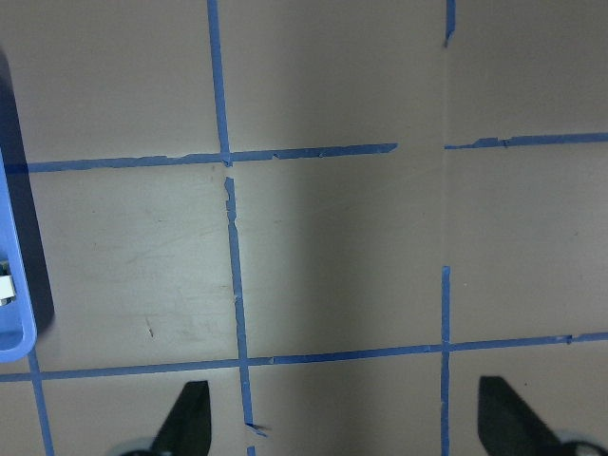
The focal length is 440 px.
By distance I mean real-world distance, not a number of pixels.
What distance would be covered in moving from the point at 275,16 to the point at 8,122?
29.6cm

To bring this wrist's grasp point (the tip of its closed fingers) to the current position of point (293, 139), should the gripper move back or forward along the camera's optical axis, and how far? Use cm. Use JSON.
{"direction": "forward", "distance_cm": 31.2}

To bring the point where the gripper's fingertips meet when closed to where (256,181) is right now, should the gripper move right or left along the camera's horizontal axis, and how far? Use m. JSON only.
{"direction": "left", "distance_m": 0.067}

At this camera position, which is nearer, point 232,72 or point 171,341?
point 232,72

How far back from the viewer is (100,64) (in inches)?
17.63

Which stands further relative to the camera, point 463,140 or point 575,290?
point 575,290

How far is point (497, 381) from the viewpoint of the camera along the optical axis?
138 millimetres

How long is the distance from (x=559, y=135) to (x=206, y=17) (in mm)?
398

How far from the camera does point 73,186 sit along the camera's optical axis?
470mm

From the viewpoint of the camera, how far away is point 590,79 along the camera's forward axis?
476mm

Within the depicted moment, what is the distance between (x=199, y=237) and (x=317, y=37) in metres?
0.25

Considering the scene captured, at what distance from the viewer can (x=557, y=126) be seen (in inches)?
19.06

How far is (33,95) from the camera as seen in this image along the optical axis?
0.45 m

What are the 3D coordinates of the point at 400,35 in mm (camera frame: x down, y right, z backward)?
(-202, 97, -457)

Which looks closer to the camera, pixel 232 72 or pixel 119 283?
pixel 232 72

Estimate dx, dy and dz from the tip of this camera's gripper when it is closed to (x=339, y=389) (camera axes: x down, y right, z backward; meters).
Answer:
(0.135, 0.027, -0.373)

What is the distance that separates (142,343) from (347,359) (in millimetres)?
240

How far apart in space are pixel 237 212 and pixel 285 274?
0.09m

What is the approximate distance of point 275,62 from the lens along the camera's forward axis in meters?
0.46

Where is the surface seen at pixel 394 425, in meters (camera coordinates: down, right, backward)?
(0.243, 0.109, -0.546)

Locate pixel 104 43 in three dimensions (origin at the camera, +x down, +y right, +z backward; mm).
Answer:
(-188, -204, -444)

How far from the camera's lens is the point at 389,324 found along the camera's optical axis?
520 mm

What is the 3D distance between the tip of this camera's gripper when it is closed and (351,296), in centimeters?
35.3

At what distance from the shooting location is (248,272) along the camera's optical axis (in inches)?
19.62

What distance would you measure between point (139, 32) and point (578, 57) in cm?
46.1
